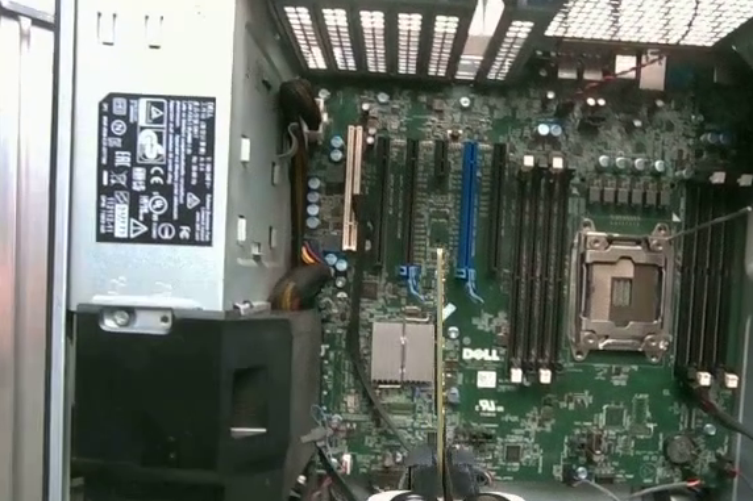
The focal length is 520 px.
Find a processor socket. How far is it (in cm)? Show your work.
Pixel: (622, 274)
Endpoints: (619, 350), (623, 236)
Span in pixels = √((623 − 619)² + (350 − 236)²) = 114 px
Real span ≈ 8.3 cm
Distance = focal length × real span ÷ span in pixels = 520 × 8.3 ÷ 114 = 37.9 cm
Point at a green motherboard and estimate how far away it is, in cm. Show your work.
Pixel: (571, 171)
Endpoints: (525, 87), (529, 480)
Span in pixels = √((529 − 525)² + (480 − 87)²) = 393 px
Real span ≈ 28.7 cm
Distance = focal length × real span ÷ span in pixels = 520 × 28.7 ÷ 393 = 38.0 cm
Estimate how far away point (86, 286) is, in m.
0.223
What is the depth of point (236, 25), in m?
0.226
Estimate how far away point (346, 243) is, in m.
0.356
